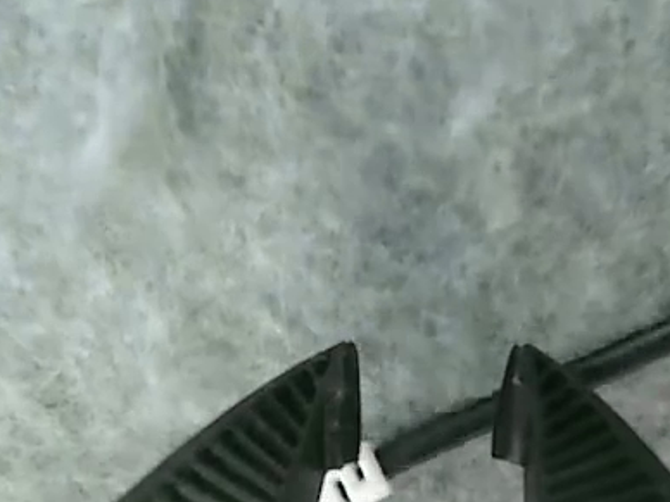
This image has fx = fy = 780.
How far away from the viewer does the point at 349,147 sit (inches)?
4.6 in.
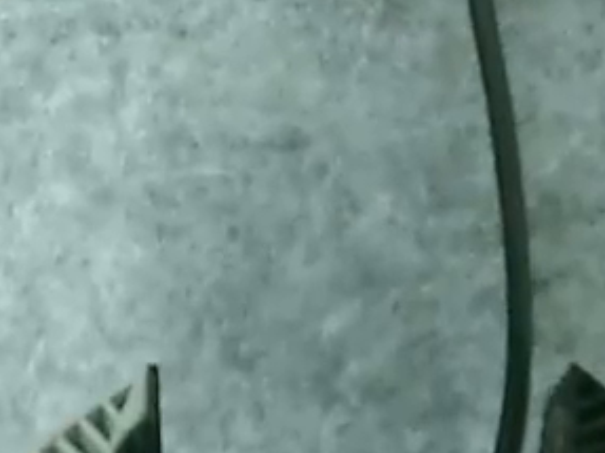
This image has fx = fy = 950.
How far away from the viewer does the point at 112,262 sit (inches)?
5.3 in.
